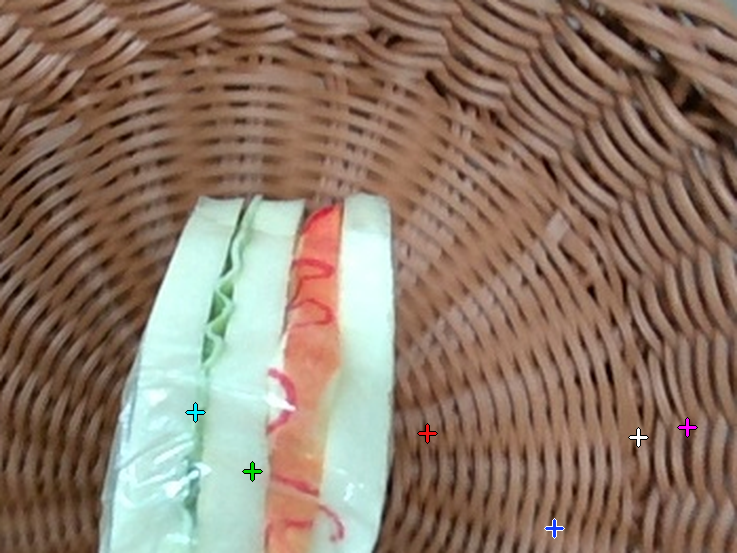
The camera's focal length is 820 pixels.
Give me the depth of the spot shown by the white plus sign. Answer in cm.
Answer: Roughly 23.0 cm
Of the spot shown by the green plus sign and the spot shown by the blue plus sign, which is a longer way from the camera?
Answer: The spot shown by the blue plus sign
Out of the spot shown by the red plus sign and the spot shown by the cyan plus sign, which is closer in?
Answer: The spot shown by the cyan plus sign
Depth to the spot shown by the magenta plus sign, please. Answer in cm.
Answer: Roughly 22.3 cm
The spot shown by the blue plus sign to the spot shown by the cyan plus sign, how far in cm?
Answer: Roughly 12.7 cm
